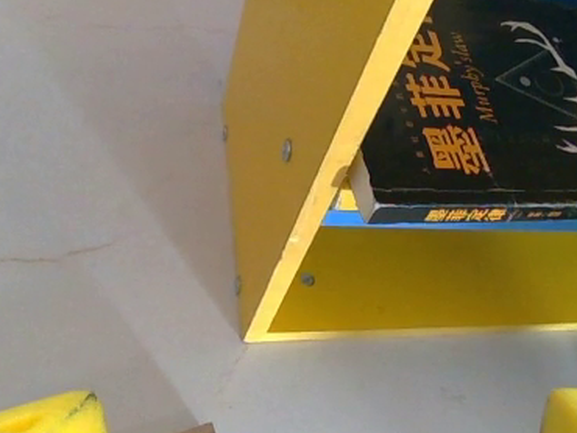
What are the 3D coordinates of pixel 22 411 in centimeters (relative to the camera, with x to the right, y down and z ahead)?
(-3.7, 2.7, 8.7)

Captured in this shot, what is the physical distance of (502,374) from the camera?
404 mm

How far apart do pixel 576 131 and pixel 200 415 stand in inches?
9.76

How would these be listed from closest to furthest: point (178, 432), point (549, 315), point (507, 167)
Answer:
1. point (507, 167)
2. point (178, 432)
3. point (549, 315)

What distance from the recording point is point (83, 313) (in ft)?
1.193

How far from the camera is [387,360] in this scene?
39.1 centimetres

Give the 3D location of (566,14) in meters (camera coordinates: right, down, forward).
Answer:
(0.160, -0.116, 0.341)

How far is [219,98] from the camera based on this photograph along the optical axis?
0.485 metres

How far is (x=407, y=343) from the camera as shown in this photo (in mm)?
401

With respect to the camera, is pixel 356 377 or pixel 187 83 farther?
pixel 187 83

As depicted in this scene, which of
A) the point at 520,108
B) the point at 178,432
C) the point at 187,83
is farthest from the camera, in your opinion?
the point at 187,83

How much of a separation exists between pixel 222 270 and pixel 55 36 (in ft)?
0.783

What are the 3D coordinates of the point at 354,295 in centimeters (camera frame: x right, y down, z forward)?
(4.3, 5.1, 40.0)

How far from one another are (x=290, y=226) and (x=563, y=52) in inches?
7.08

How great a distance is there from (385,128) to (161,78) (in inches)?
10.78

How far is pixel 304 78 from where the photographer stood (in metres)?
0.266

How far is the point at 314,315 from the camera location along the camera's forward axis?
385mm

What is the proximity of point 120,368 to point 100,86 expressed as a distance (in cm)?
22.0

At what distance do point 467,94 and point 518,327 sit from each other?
20.7 cm

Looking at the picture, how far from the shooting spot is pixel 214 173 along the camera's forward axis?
0.443 m

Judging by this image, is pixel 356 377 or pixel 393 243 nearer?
pixel 356 377

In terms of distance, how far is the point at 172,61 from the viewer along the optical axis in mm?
496

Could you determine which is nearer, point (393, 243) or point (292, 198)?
point (292, 198)
